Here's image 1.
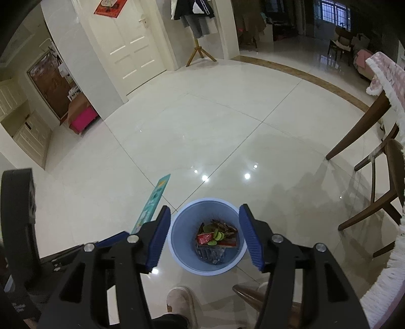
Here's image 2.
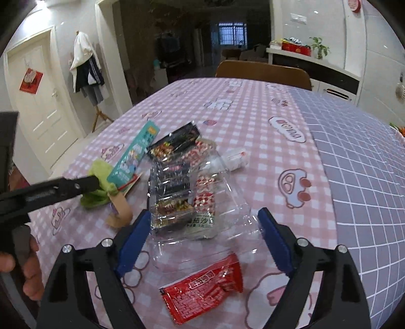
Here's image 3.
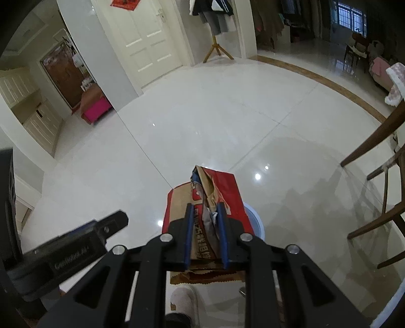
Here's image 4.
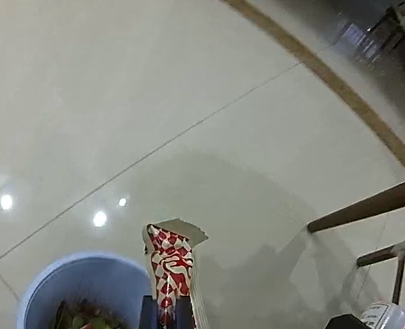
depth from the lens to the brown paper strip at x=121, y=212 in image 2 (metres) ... 0.145
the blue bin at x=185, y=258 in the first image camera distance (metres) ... 0.438
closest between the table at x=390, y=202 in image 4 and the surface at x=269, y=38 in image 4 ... table at x=390, y=202 in image 4
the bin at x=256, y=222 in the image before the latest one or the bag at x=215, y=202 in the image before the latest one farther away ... bin
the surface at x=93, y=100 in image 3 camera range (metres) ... 1.375
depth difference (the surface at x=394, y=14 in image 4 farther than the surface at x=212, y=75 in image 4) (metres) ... 1.675
